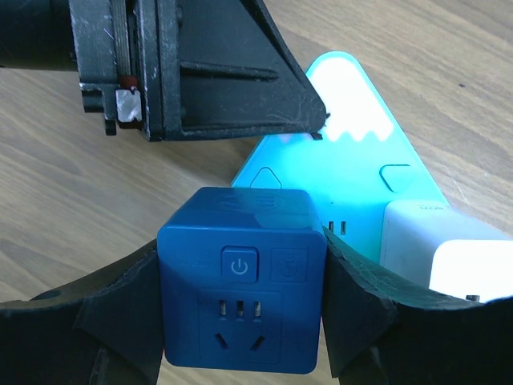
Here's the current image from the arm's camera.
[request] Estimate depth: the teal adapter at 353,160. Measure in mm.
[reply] About 159 mm.
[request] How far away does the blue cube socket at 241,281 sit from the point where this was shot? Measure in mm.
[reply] The camera is 108 mm from the blue cube socket at 241,281.
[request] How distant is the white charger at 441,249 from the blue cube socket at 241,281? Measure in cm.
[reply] Roughly 6.9 cm.
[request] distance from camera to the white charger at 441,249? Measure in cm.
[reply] Estimated at 10.7 cm.
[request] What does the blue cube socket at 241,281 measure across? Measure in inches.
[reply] roughly 2.2 in
